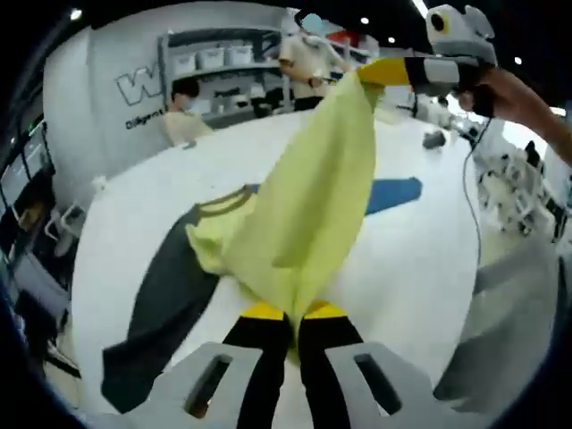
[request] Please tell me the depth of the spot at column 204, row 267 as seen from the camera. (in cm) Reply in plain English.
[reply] From the lens, the spot at column 204, row 267 is about 26.1cm away.
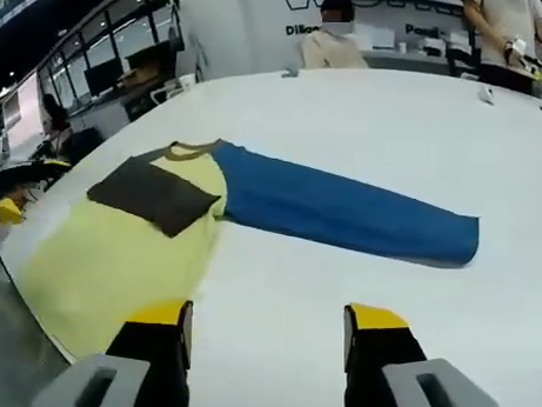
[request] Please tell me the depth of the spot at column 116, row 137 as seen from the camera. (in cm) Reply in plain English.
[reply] From the lens, the spot at column 116, row 137 is about 73.4cm away.
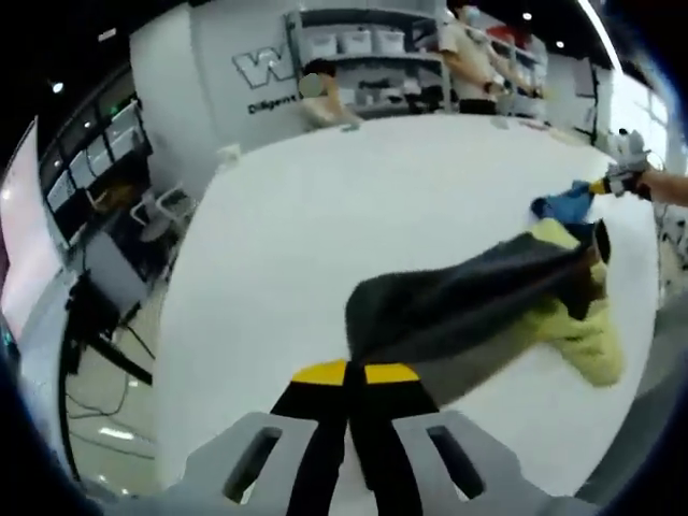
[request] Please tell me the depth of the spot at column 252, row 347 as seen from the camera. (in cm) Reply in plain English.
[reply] From the lens, the spot at column 252, row 347 is about 15.6cm away.
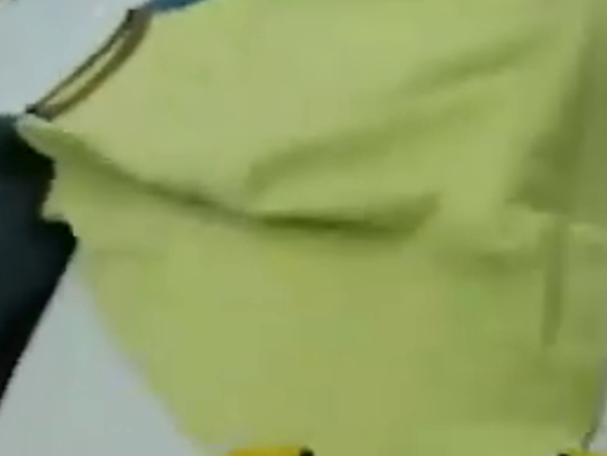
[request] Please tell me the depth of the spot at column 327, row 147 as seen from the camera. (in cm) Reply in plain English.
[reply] From the lens, the spot at column 327, row 147 is about 21.8cm away.
